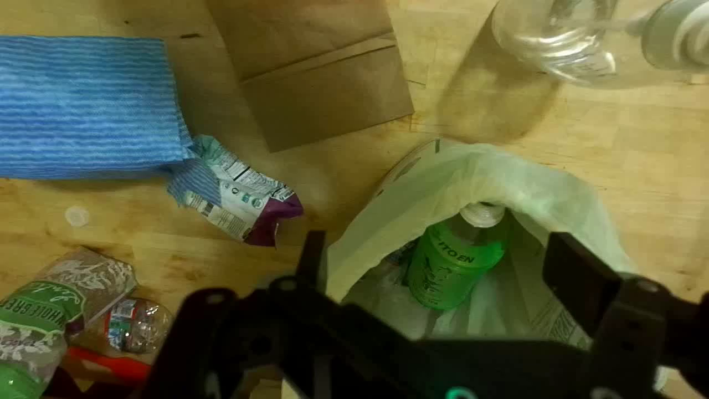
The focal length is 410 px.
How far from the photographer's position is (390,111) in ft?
1.397

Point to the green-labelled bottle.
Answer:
[451, 268]

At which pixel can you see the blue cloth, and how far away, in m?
(83, 108), 0.331 m

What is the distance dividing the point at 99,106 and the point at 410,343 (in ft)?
1.156

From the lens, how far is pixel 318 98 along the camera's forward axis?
0.429 metres

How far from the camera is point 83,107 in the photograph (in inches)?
13.02

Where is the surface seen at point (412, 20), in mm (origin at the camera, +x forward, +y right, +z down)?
(386, 52, -172)

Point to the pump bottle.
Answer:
[587,61]

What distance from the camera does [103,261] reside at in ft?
1.734

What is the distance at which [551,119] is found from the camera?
0.409 metres

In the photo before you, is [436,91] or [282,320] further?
[436,91]

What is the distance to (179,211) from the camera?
511 mm

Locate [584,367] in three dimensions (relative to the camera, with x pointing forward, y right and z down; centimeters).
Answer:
(7.6, 4.2, 3.1)

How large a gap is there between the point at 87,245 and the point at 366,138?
40.8cm

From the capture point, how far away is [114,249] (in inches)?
21.52

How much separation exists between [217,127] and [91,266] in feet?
0.808

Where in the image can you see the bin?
[418, 158]

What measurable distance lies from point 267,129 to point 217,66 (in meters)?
0.081

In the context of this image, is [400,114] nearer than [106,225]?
Yes

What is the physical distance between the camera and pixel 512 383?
0.083m

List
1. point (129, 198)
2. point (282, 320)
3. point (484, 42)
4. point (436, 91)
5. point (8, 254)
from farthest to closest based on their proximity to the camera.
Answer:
point (8, 254) > point (129, 198) > point (436, 91) > point (484, 42) > point (282, 320)
